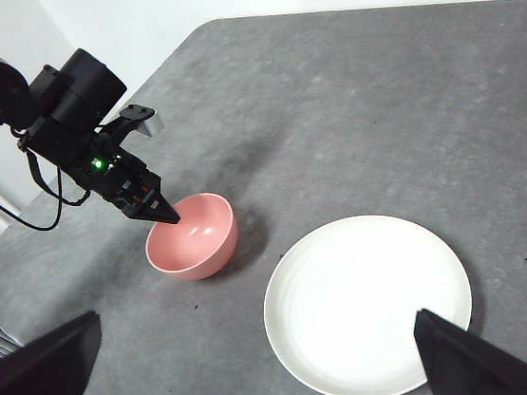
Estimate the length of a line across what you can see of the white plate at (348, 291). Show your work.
Actual size ≈ 19.9 cm
Edge pixels: (305, 383), (424, 228)
Size in pixels = √((424 − 305)² + (383 − 228)²) = 195 px
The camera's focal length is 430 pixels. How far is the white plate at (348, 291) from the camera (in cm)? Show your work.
Depth = focal length × actual size ÷ size in pixels = 430 × 19.9 ÷ 195 = 43.9 cm
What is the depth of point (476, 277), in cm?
41.9
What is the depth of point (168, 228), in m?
0.572
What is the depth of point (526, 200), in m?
0.447
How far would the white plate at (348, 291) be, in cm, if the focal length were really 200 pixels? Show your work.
Depth = focal length × actual size ÷ size in pixels = 200 × 19.9 ÷ 195 = 20.4 cm
